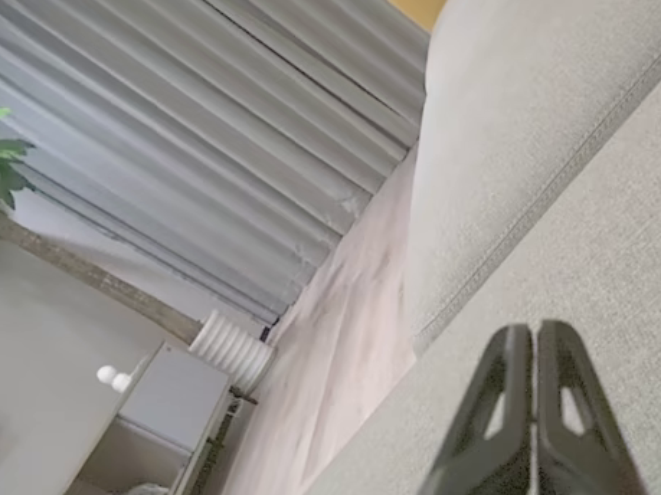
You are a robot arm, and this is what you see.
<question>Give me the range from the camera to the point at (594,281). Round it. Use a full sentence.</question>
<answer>In camera coordinates, the point at (594,281) has a depth of 0.3 m.</answer>
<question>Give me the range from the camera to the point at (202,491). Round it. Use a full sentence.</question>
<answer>In camera coordinates, the point at (202,491) has a depth of 3.2 m.</answer>
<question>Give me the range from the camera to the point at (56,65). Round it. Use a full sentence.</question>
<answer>In camera coordinates, the point at (56,65) has a depth of 4.0 m.</answer>
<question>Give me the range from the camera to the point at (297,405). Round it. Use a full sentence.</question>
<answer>In camera coordinates, the point at (297,405) has a depth of 2.6 m.</answer>
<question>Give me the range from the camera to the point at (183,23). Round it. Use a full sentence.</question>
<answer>In camera coordinates, the point at (183,23) has a depth of 3.8 m.</answer>
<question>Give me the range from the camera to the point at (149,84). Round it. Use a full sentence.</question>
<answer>In camera coordinates, the point at (149,84) has a depth of 4.0 m.</answer>
